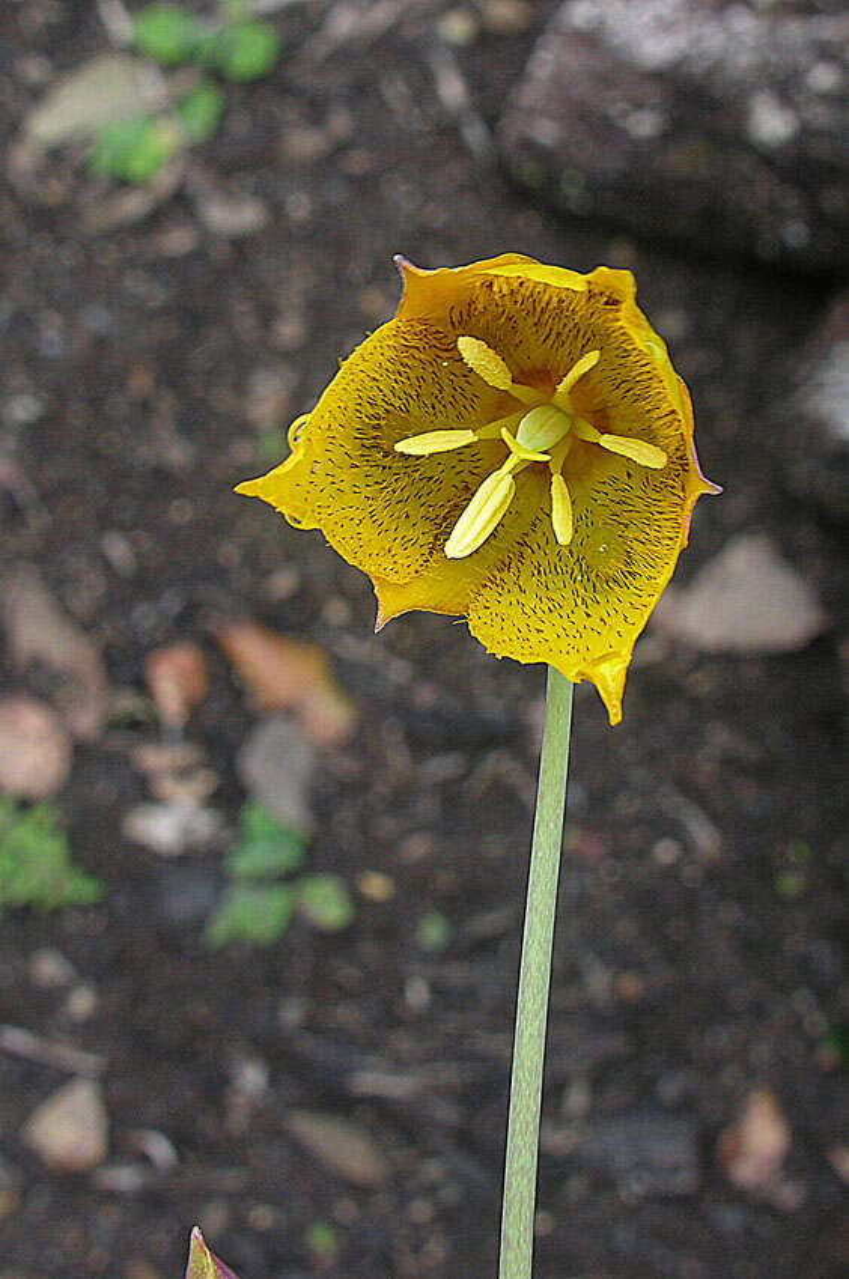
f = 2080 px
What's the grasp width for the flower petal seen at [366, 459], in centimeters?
The flower petal seen at [366, 459] measures 2.7 cm across.
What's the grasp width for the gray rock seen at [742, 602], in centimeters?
The gray rock seen at [742, 602] measures 2.8 cm across.
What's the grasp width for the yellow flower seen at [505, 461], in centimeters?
The yellow flower seen at [505, 461] measures 4.5 cm across.
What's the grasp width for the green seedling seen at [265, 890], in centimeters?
The green seedling seen at [265, 890] measures 2.3 cm across.
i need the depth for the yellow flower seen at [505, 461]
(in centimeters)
The yellow flower seen at [505, 461] has a depth from the camera of 24.5 cm.
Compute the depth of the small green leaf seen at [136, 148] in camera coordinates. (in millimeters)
From the lens, the small green leaf seen at [136, 148] is about 389 mm away.
